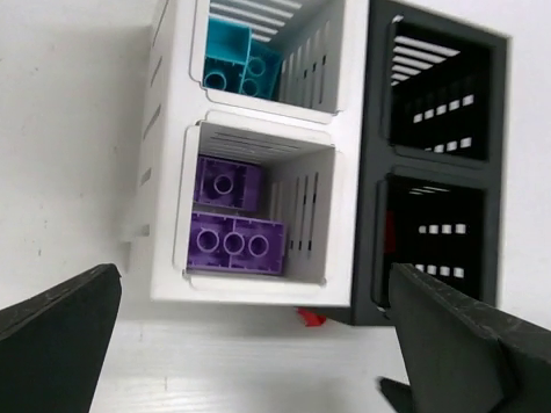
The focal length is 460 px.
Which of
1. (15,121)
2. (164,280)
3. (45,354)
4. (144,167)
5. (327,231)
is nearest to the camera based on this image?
(45,354)

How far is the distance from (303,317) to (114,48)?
251 mm

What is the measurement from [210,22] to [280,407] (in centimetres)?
28.7

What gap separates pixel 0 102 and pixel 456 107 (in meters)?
0.310

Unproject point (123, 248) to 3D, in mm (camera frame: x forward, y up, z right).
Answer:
(323, -31, -109)

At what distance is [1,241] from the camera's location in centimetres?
29.4

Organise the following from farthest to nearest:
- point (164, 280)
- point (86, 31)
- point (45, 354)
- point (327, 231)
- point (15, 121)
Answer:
point (86, 31) → point (15, 121) → point (327, 231) → point (164, 280) → point (45, 354)

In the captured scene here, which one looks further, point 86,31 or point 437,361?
point 86,31

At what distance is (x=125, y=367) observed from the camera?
1.043 feet

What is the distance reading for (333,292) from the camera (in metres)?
0.239

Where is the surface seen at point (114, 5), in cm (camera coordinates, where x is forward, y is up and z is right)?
(33.2, 14.6, -11.7)

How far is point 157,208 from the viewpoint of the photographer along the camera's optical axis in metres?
0.208

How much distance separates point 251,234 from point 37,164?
0.157m

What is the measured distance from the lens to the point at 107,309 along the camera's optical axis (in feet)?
0.456

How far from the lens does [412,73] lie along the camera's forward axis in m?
0.344

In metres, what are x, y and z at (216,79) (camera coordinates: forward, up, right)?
(0.270, 0.075, -0.035)

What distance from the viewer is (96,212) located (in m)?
0.318

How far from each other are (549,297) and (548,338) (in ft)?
1.538

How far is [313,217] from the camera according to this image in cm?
25.6

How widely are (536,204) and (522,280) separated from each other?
3.22 inches

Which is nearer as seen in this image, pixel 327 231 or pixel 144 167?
pixel 327 231

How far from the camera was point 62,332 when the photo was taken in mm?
109

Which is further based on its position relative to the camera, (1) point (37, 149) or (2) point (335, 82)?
(1) point (37, 149)
